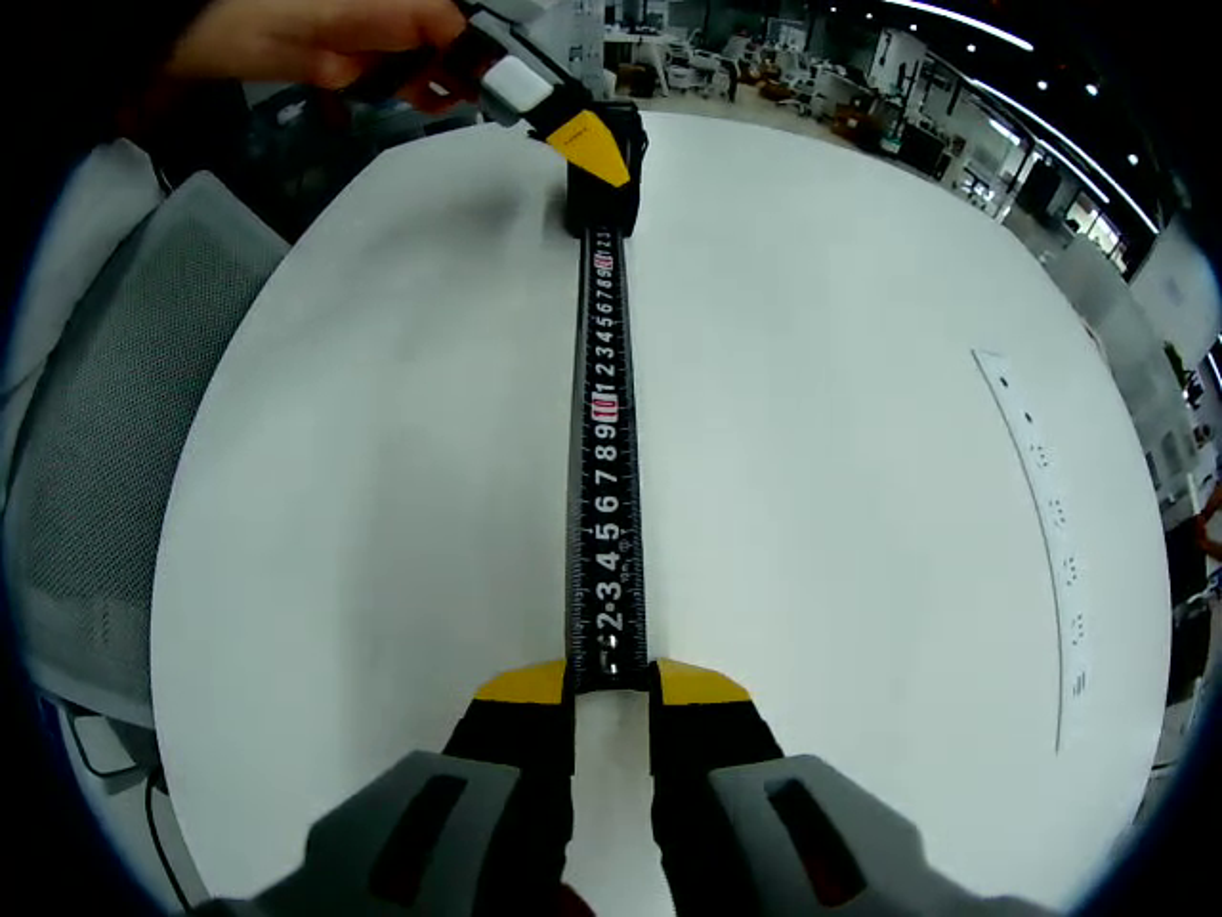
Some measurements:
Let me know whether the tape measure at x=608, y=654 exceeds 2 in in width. No
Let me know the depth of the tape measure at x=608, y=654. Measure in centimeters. 11.0 cm
